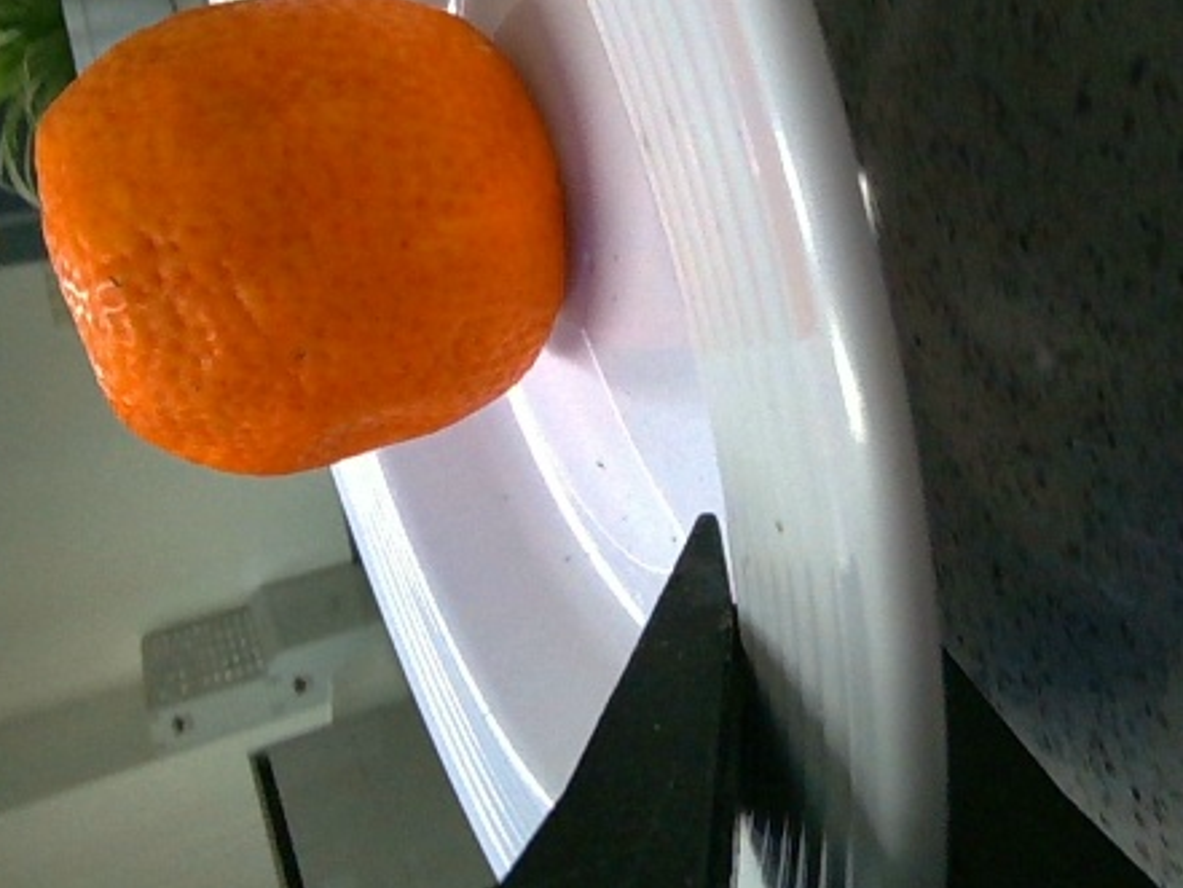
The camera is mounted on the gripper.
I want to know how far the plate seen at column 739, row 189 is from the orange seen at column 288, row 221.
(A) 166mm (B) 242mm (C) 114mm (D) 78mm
(D)
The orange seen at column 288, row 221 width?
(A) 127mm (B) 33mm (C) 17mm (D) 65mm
(D)
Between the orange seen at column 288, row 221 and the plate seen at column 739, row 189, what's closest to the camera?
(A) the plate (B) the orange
(A)
